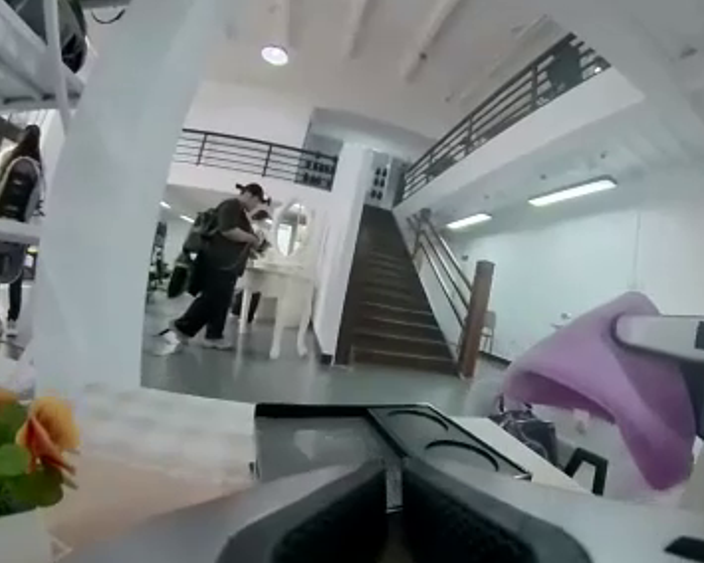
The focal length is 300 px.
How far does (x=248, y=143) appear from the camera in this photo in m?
5.94

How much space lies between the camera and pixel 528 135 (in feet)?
8.54

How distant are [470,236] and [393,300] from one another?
92.86 inches

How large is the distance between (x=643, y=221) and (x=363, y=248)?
2897mm

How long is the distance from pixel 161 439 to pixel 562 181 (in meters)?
4.15

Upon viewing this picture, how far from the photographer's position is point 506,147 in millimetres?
2962

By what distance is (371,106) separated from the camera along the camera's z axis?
614.1cm

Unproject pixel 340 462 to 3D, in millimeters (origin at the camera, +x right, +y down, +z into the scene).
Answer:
(-16, 176, 262)

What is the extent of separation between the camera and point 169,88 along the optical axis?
707 millimetres

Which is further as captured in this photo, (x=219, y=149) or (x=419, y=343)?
(x=219, y=149)

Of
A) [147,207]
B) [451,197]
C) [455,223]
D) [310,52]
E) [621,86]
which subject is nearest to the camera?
[147,207]

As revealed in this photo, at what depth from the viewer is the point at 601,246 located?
2.67 metres

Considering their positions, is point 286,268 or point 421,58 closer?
point 286,268

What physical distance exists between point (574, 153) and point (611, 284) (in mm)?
1435

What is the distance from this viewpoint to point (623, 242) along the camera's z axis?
94.75 inches

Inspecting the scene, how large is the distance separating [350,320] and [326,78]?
19.000ft

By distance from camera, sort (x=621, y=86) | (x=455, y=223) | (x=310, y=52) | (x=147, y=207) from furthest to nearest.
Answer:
(x=310, y=52)
(x=455, y=223)
(x=621, y=86)
(x=147, y=207)

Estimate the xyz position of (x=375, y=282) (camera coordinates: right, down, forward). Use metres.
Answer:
(0.322, 0.011, 4.118)

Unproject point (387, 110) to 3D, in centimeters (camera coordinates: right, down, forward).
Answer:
(69.0, -377.9, 615.0)

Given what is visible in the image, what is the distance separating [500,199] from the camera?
417.8cm

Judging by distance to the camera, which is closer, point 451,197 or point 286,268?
point 286,268

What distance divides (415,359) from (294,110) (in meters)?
5.82

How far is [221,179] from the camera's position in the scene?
19.064 feet
